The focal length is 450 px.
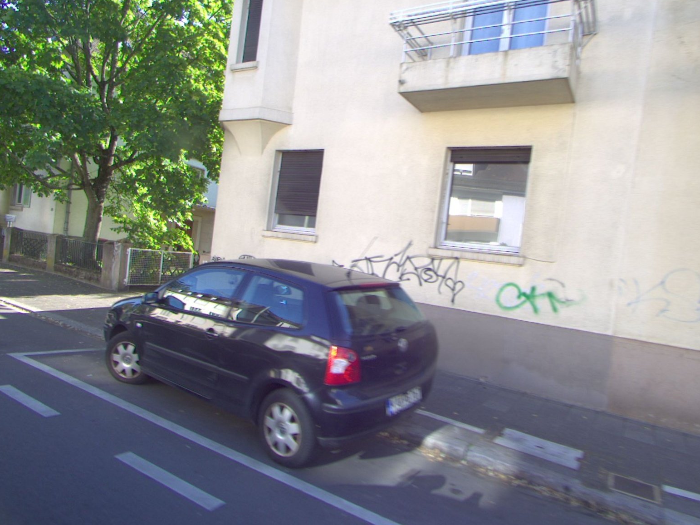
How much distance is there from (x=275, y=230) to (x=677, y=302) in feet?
22.1

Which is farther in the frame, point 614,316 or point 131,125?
point 131,125

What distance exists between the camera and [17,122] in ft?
33.9

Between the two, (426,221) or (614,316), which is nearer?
(614,316)

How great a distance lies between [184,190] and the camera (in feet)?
34.3

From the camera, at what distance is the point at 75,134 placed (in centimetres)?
914

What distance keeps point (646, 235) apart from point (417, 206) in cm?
317

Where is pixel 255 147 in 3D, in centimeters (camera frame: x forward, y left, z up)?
(909, 187, 219)

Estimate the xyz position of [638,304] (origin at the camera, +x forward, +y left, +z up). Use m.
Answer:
(5.36, -3.59, -0.50)

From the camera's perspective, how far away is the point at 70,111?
9.29 m

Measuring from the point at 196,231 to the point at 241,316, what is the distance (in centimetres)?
1904

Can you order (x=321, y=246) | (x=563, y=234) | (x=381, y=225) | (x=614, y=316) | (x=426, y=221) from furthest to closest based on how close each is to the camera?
(x=321, y=246)
(x=381, y=225)
(x=426, y=221)
(x=563, y=234)
(x=614, y=316)

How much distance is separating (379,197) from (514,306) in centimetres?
276

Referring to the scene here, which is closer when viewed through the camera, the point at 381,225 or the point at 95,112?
the point at 381,225

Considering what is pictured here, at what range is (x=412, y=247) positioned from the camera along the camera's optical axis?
7.12m

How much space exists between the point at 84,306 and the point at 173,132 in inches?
151

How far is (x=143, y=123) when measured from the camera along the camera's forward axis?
29.4 ft

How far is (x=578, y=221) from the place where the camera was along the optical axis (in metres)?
5.77

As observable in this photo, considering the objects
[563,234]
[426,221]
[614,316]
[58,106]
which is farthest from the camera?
[58,106]

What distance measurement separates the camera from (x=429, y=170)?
6.98 metres

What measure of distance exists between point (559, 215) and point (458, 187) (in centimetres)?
455

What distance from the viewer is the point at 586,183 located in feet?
18.9

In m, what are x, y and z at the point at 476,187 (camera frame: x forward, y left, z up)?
(11.39, -3.26, 1.87)
